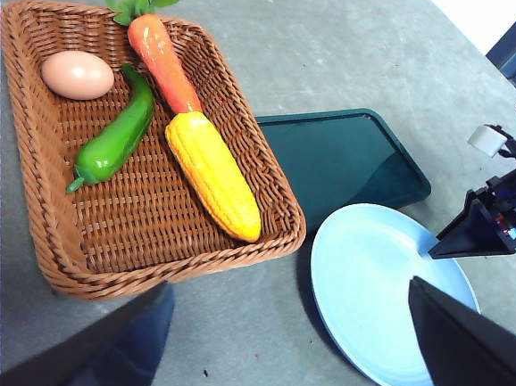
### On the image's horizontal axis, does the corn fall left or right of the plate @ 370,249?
left

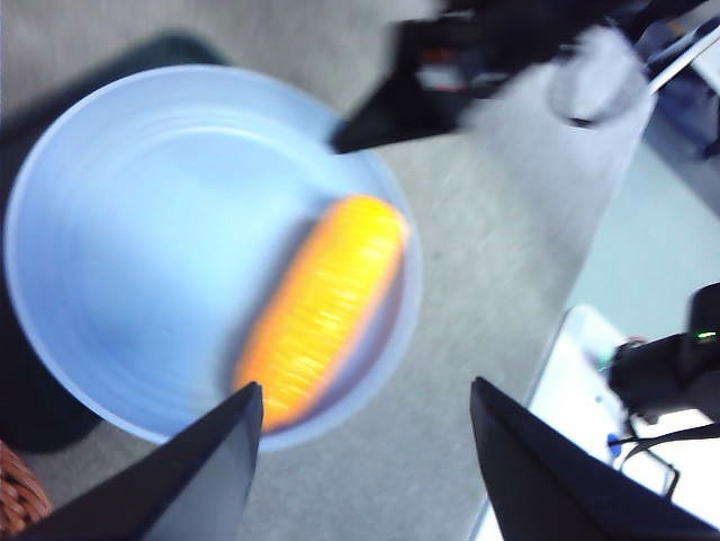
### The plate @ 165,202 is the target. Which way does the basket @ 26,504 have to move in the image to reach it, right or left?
right

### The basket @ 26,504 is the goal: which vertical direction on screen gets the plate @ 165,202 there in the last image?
down

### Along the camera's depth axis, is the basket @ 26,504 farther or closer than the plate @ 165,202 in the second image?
closer

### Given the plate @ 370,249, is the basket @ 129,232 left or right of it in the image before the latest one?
left

